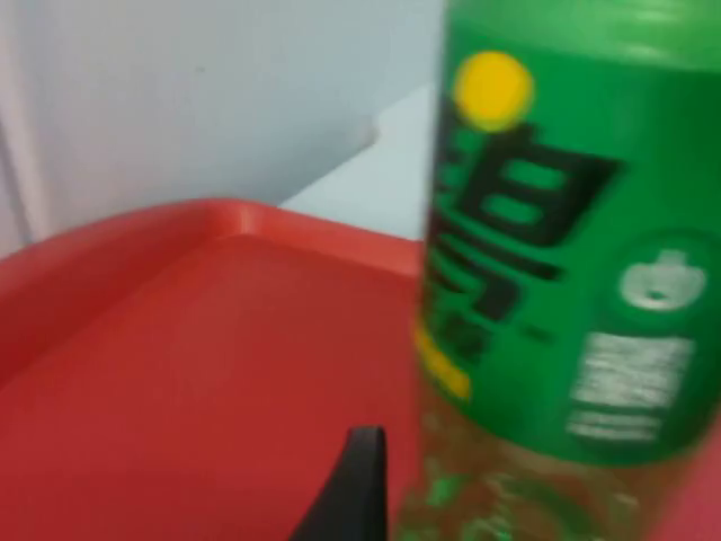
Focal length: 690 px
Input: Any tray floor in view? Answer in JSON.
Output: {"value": true}
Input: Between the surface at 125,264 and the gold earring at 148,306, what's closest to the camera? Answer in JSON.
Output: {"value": null}
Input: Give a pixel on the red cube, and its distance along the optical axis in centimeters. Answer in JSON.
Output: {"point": null, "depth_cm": null}
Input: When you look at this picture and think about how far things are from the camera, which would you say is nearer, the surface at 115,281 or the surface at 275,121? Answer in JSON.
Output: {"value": "surface at 115,281"}
